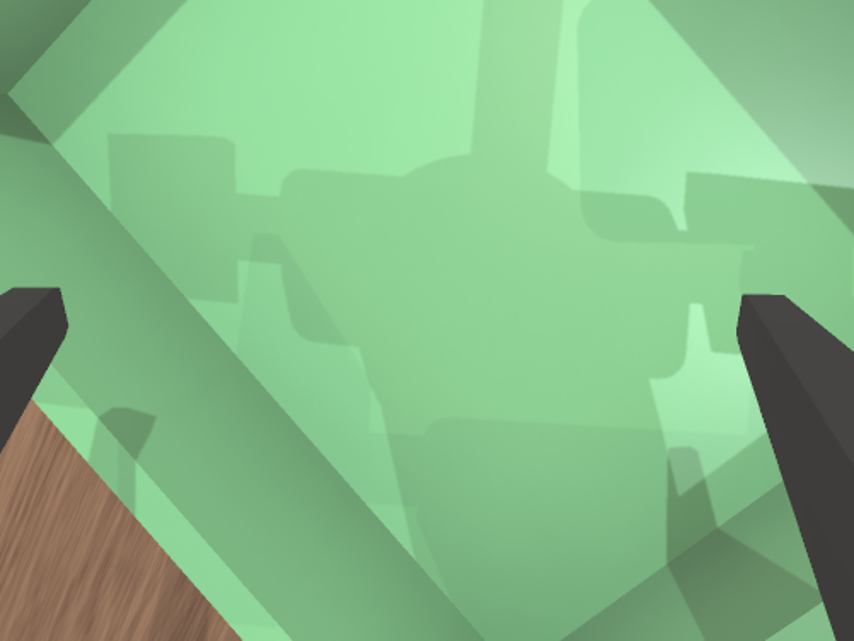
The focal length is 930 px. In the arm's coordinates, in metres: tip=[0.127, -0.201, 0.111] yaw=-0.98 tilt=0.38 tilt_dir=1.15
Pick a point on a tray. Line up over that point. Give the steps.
Tray: pixel (505, 198)
Spot straight below the gripper: (495, 234)
Gap right in the picture: about 0.002 m
Gap up in the picture: about 0.008 m
Picture right, in the arm's axes = (cos(yaw), sin(yaw)) = (cos(-0.98), sin(-0.98)) = (0.557, -0.830)
Picture up, in the arm's axes = (-sin(yaw), cos(yaw)) = (0.830, 0.557)
Move = gap right * picture right + gap up * picture up = 0.002 * (0.557, -0.830) + 0.008 * (0.830, 0.557) = (0.008, 0.003) m
Target = tip + move = (0.127, -0.201) + (0.008, 0.003) = (0.135, -0.198) m
Distance to move = sqrt(0.008^2 + 0.003^2) = 0.009 m
Lined up to begin with (within 0.02 m)? 0.009 < 0.02, so yes
